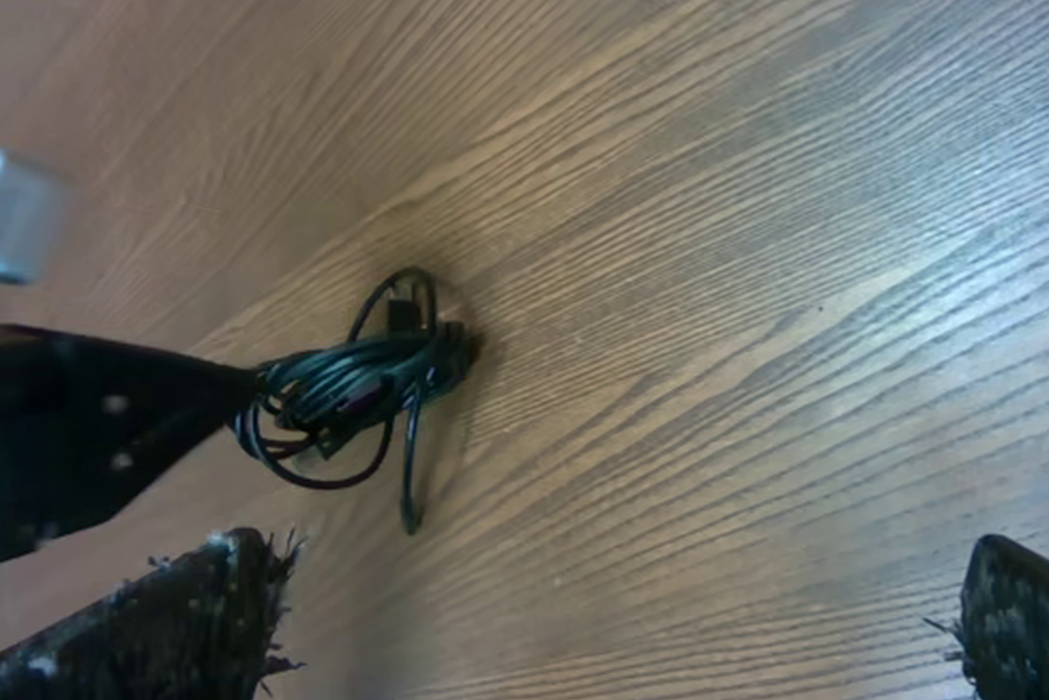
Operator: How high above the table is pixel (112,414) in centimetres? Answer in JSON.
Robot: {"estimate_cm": 17.9}
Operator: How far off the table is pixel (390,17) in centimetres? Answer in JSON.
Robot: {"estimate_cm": 0.0}
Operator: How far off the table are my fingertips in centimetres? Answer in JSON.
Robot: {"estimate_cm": 21.3}
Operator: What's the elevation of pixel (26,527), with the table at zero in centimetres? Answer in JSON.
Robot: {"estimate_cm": 20.3}
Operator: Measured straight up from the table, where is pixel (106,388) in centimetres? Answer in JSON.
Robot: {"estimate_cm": 18.1}
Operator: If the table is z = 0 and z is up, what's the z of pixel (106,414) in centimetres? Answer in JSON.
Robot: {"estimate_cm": 18.0}
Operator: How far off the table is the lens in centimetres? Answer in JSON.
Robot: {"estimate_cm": 29.5}
